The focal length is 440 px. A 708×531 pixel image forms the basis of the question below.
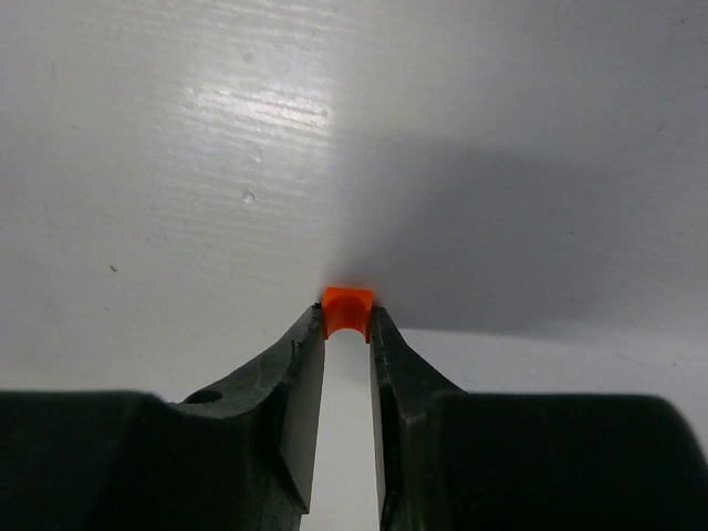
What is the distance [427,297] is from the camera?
14.0cm

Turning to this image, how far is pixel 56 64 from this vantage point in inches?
4.34

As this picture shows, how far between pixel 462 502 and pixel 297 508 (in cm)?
7.9

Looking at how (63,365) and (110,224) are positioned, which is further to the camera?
(63,365)

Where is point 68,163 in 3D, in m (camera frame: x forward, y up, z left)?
(0.127, 0.030, 0.087)

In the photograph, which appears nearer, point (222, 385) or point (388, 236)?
point (222, 385)

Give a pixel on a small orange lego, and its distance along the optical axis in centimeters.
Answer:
[346, 308], 14.1 centimeters

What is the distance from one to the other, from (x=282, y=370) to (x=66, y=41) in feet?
0.318

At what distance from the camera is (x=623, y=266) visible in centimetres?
12.4

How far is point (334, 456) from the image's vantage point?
204 millimetres

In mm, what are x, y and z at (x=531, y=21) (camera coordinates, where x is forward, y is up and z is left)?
(92, 51, -36)

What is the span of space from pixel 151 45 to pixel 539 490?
0.394ft

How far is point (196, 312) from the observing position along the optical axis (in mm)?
158

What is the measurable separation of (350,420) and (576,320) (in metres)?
0.101

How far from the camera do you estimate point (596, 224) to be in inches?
4.61

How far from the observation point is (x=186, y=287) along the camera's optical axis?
0.151 metres

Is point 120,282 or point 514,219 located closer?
point 514,219

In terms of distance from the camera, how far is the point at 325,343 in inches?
6.25
